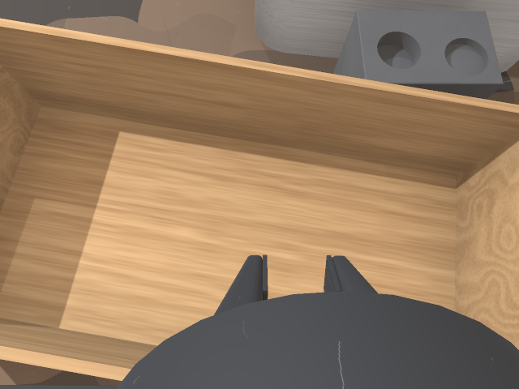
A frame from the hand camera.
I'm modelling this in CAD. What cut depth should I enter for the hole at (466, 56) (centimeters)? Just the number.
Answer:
0.5
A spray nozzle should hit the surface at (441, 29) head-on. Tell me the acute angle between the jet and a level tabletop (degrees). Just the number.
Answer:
90
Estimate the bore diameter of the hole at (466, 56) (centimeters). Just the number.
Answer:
2.4
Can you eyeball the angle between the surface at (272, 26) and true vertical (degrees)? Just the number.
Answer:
0
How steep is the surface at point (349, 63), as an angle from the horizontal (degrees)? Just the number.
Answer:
90
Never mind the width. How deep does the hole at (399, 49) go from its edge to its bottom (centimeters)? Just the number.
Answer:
1.1
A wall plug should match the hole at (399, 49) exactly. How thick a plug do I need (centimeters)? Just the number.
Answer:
2.4
